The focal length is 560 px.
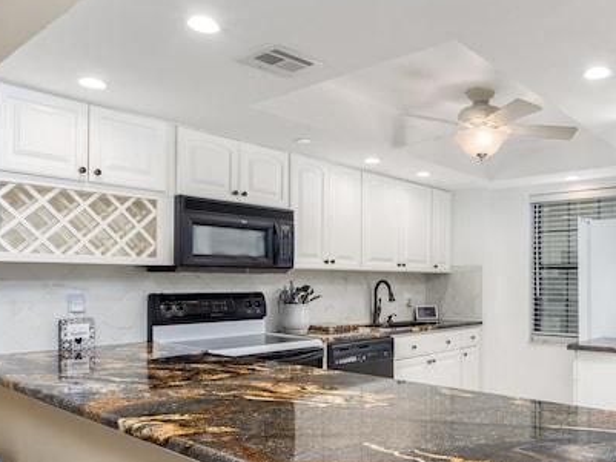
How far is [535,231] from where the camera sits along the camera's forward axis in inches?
188

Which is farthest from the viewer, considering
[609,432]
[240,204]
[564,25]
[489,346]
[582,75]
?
[489,346]

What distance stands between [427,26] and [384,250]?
107 inches

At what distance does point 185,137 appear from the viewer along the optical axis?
321 cm

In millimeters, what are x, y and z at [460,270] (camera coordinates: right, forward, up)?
(1431, 5110, -376)

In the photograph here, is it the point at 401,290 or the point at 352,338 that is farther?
the point at 401,290

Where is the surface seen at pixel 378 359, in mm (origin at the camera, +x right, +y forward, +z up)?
(492, 3800, -896)

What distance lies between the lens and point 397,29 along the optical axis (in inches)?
75.4

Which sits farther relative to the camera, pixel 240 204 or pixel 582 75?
pixel 240 204

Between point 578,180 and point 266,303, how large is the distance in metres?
2.71

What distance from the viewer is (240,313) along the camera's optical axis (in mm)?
3650

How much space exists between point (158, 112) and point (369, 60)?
1283 mm

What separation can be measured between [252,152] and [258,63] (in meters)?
1.30

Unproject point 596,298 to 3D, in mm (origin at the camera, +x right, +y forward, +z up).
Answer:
(1812, 3311, -423)

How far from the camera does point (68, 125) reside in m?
2.77

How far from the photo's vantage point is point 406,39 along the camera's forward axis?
6.49 ft

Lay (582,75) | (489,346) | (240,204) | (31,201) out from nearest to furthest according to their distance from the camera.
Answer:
(582,75)
(31,201)
(240,204)
(489,346)

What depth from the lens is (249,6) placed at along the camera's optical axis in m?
1.82

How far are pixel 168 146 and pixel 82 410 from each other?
1.85 m

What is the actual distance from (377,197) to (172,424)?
3.29 m

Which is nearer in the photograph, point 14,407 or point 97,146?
point 14,407

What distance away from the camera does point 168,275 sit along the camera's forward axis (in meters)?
3.42

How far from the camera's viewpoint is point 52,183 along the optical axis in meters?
2.71
